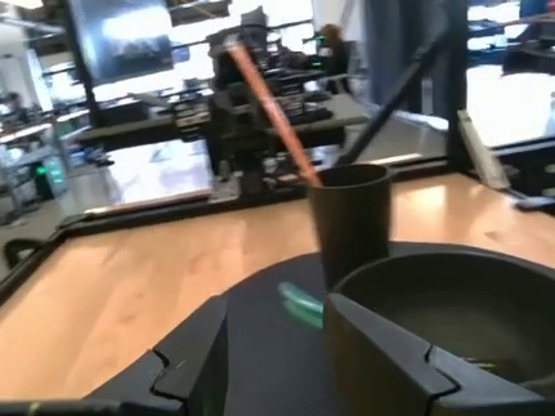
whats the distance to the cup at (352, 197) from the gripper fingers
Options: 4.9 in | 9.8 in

9.8 in

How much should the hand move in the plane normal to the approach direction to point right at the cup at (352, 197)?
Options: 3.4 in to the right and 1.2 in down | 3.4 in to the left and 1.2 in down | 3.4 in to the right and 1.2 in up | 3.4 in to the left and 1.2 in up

3.4 in to the right and 1.2 in down

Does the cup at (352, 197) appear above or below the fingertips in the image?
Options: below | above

above

